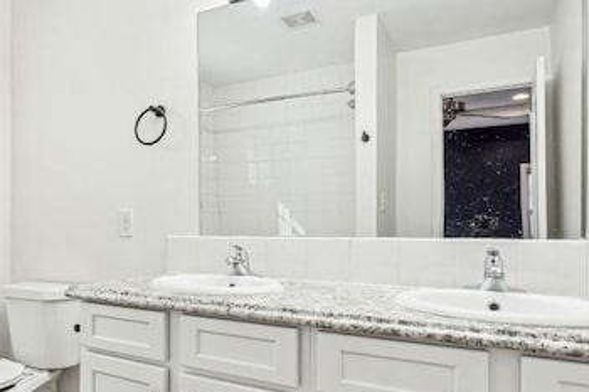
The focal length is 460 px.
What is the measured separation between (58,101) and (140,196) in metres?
0.75

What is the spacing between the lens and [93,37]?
2180mm

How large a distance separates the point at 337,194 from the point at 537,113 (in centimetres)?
60

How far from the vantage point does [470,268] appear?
4.92 ft

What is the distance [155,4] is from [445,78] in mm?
1250

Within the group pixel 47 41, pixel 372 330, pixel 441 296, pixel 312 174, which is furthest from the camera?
pixel 47 41

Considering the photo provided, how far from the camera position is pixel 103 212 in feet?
6.79

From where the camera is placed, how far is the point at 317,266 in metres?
1.66

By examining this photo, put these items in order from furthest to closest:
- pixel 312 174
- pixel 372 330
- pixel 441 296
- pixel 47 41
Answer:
pixel 47 41 → pixel 312 174 → pixel 441 296 → pixel 372 330

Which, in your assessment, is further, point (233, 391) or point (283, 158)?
point (283, 158)

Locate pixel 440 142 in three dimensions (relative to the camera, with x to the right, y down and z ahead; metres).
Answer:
(0.43, -0.16, 1.59)

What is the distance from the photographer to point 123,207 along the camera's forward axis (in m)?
2.03

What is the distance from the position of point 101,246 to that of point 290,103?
1.09 metres

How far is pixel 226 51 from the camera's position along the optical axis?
1904 mm

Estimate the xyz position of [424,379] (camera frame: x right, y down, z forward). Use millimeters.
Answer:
(258, 380, 980)

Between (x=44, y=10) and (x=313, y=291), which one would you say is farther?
(x=44, y=10)

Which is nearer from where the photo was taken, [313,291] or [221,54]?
[313,291]

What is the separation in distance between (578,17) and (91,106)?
1.84 meters

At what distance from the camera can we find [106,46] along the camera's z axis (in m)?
2.14

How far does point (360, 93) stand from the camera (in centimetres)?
169

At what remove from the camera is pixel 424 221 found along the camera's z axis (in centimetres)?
157

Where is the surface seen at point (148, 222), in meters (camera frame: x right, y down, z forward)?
(-0.65, 0.12, 1.96)

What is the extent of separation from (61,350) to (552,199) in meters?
1.94
